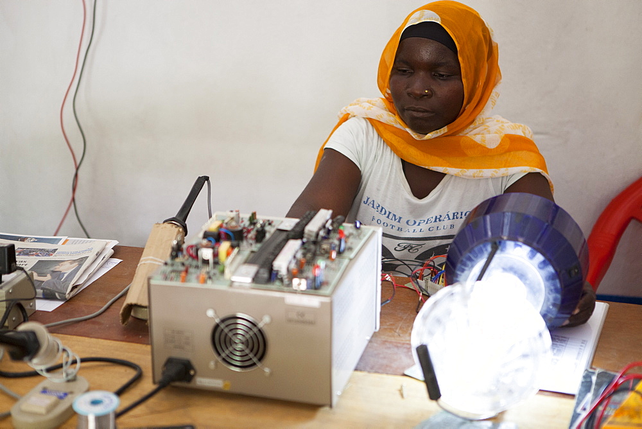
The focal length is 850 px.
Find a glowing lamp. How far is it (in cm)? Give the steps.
Position in the image: (499, 304)
Edges: (443, 426), (547, 200)
Size in pixels = √((547 − 443)² + (426 − 200)²) = 249 px
Physical size ≈ 27.6 cm
Distance = focal length × physical size ÷ size in pixels = 850 × 27.6 ÷ 249 = 94.2 cm
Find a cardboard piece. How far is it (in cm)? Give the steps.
Position in the image: (148, 267)
Edges: (124, 323), (170, 223)
Size in pixels = √((170 − 124)² + (323 − 223)²) = 110 px
Physical size ≈ 15.0 cm
Distance = focal length × physical size ÷ size in pixels = 850 × 15.0 ÷ 110 = 115.9 cm
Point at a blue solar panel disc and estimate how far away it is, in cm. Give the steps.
Position in the image: (524, 250)
Edges: (465, 221), (583, 279)
Size in pixels = √((583 − 465)² + (279 − 221)²) = 131 px
Physical size ≈ 15.9 cm
Distance = focal length × physical size ÷ size in pixels = 850 × 15.9 ÷ 131 = 103.2 cm
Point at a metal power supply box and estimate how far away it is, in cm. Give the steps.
Position in the image: (268, 313)
Edges: (150, 326), (379, 297)
Size in pixels = √((379 − 150)² + (326 − 297)²) = 231 px
Physical size ≈ 25.7 cm
Distance = focal length × physical size ÷ size in pixels = 850 × 25.7 ÷ 231 = 94.6 cm
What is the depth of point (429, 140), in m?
1.552
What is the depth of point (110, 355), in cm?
104.9
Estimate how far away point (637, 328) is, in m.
1.159
